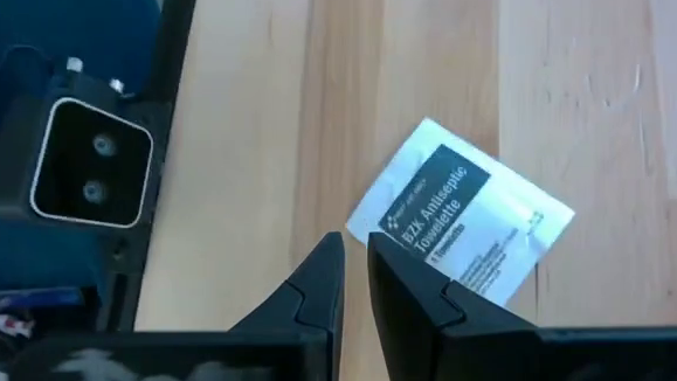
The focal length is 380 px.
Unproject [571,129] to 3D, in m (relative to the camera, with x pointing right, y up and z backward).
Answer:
(0.076, 0.020, -0.126)

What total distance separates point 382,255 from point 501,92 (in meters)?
0.08

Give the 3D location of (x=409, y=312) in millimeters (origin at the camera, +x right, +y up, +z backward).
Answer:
(14, -24, -74)

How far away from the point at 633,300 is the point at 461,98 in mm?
81

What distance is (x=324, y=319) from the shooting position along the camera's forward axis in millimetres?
62

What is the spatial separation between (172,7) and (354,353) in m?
0.18

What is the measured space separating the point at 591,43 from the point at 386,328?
0.12 metres

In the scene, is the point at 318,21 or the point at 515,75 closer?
the point at 515,75

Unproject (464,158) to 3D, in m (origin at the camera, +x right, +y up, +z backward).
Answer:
(0.043, 0.011, -0.133)

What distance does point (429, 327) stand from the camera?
65 millimetres

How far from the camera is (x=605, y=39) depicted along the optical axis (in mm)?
129

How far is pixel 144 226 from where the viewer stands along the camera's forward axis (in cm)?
16.0

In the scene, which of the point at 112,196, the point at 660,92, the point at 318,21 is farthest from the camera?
the point at 318,21

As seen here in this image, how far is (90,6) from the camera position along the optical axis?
1.077ft

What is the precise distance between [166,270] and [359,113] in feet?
0.34

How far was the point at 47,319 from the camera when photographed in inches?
18.75

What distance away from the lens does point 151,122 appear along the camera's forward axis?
169mm

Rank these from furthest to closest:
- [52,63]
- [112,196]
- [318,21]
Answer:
[52,63], [318,21], [112,196]

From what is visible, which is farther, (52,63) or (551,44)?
(52,63)

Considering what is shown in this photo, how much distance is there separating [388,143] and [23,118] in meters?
0.13

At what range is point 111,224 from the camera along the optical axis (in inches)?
5.61

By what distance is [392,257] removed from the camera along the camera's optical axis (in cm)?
8.8
